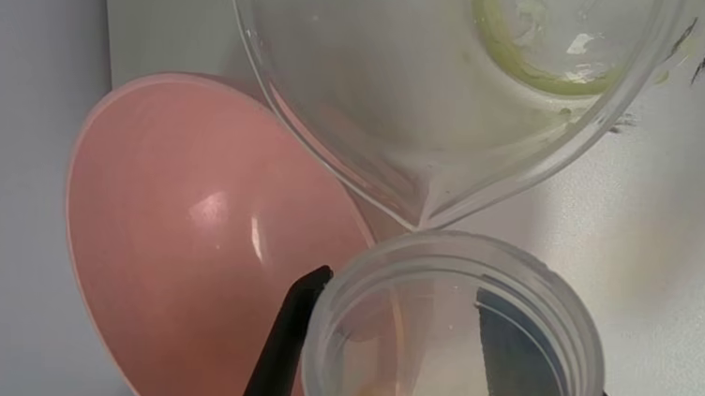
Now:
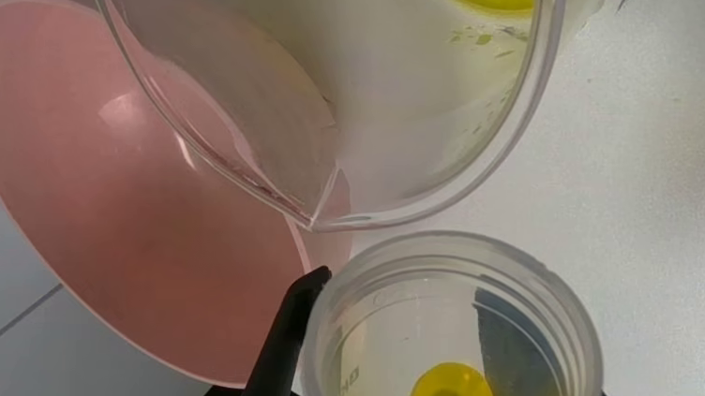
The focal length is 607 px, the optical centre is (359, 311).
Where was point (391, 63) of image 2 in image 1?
[461, 154]
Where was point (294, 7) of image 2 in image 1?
[371, 115]
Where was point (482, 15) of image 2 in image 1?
[545, 97]
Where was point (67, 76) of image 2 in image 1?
[163, 175]
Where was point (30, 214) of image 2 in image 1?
[109, 305]
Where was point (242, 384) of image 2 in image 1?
out of view
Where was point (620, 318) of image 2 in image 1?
out of view
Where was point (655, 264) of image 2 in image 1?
out of view
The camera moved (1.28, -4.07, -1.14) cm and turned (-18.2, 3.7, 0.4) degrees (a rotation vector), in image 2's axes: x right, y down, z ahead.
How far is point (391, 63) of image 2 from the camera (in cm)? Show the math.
Same point in image 1: (461, 154)
Lens distortion: small
Without the rotation = (461, 154) rotated by (18.2, -3.7, -0.4) degrees = (431, -77)
Parallax in y = -77 - 63 = -140 px
Pixels from centre = -77 - 311 = -388 px
Depth = (focal length * move down - pixels from centre * move ahead) / parallax = (607 * (-4.07) - (-388) * (-1.14)) / (-140) = (-2470.49 - 442.32) / (-140) = -2912.81 / (-140) = 20.8 cm
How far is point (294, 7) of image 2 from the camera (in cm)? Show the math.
Same point in image 1: (371, 115)
Lens distortion: small
Without the rotation = (371, 115) rotated by (18.2, -3.7, -0.4) degrees = (328, -132)
Parallax in y = -132 - 7 = -139 px
Pixels from centre = -132 - 311 = -443 px
Depth = (focal length * move down - pixels from centre * move ahead) / parallax = (607 * (-4.07) - (-443) * (-1.14)) / (-139) = (-2470.49 - 505.02) / (-139) = -2975.51 / (-139) = 21.4 cm
